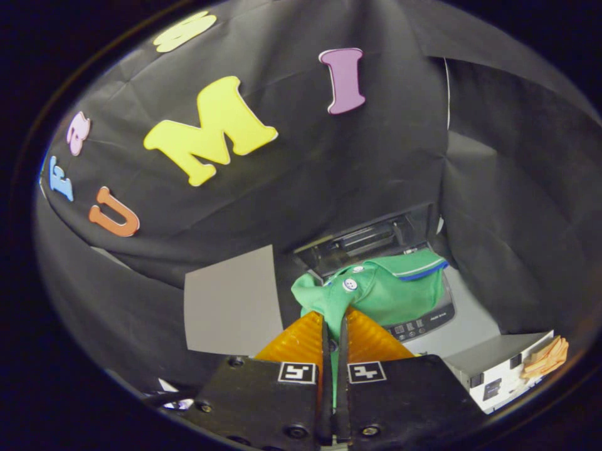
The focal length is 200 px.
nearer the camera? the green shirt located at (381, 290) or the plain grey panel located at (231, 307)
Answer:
The green shirt.
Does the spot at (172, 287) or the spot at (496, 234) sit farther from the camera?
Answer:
The spot at (172, 287).
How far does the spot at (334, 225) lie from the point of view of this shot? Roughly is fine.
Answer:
102 cm.
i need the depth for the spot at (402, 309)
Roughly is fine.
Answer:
12 cm.
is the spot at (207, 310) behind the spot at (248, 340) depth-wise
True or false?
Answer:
True.
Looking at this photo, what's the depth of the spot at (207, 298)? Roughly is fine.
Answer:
51 cm.
